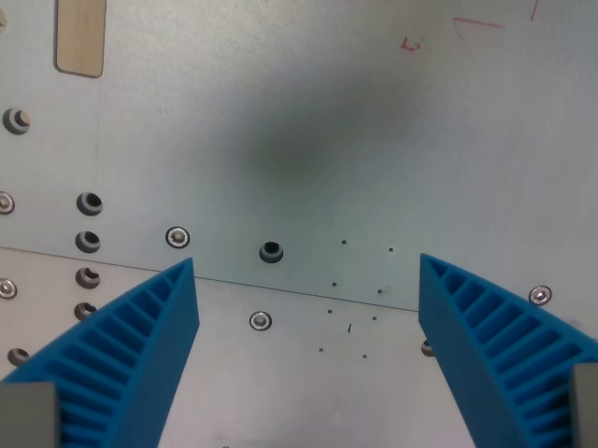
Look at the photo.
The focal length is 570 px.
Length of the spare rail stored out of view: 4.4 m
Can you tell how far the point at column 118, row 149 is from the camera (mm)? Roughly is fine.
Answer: approx. 433 millimetres
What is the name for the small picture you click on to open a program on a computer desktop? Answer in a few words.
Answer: An icon
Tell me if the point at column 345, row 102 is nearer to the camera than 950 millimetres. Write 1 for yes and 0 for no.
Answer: 1
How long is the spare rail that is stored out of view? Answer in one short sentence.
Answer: The spare rail is 4.4 m long.
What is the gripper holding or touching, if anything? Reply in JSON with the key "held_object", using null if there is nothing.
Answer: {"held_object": null}
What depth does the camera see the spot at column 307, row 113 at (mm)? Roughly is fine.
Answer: approx. 423 millimetres
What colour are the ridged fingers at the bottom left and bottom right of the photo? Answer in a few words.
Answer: Blue
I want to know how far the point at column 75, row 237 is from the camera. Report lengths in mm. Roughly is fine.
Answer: approx. 465 millimetres
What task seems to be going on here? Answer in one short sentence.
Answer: No clear task can be seen, as the open gripper is just over a mostly bare metal surface.
